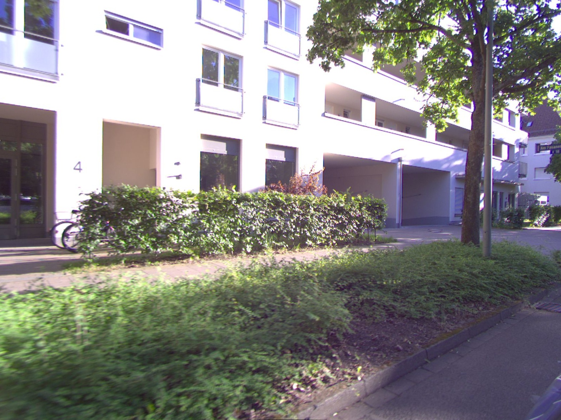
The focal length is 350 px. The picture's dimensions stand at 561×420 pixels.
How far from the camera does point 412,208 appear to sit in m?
26.0

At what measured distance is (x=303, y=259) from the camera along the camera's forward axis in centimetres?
831

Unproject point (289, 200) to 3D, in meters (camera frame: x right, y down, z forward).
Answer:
(0.25, -0.27, 9.56)

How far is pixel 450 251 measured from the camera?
6.80 metres

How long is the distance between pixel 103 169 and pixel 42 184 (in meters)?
1.87

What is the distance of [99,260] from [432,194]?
22.9 metres

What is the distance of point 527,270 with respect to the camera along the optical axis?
6.12 m

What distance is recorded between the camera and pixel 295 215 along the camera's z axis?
9.66m

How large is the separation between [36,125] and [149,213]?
23.1 ft

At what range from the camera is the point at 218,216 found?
812cm

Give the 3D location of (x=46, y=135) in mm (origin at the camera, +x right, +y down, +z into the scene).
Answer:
(-7577, -2308, 11417)

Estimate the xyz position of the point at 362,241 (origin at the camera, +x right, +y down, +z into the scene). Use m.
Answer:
(2.80, 1.03, 11.83)

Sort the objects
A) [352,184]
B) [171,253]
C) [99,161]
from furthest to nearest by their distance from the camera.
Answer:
[352,184]
[99,161]
[171,253]

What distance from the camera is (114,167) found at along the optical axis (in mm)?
12594

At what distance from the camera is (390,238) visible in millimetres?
12610

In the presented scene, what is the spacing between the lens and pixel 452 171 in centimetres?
2362

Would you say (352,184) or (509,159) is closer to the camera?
(352,184)

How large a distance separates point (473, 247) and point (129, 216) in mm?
7146

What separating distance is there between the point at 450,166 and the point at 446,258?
19570 mm

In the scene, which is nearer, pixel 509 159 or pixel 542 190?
pixel 509 159

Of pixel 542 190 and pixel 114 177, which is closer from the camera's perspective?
pixel 114 177

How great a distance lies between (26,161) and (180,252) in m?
7.21

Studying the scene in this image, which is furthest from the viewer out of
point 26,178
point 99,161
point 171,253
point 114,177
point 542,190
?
point 542,190
